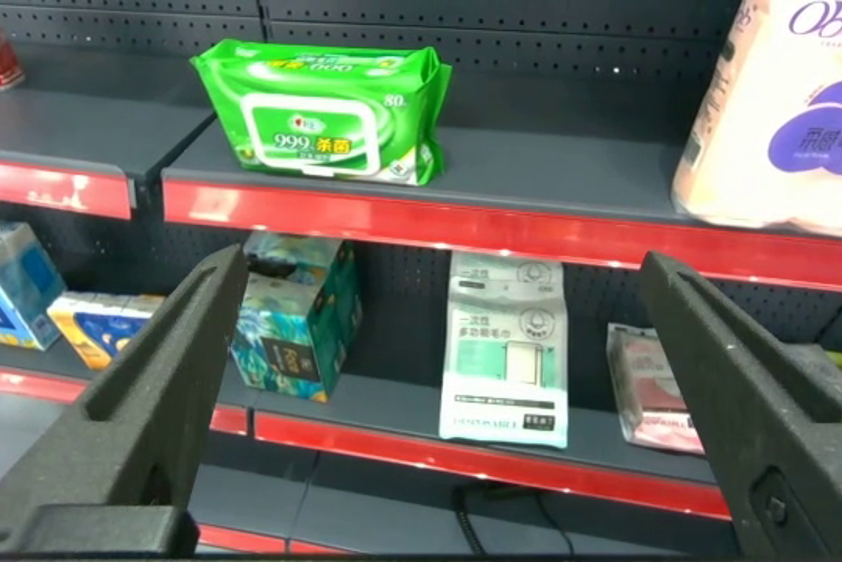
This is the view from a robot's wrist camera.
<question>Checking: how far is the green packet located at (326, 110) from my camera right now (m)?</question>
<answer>~0.393 metres.</answer>
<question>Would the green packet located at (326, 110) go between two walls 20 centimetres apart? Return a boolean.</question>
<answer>True</answer>
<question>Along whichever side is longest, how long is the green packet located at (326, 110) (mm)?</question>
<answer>~178 millimetres.</answer>
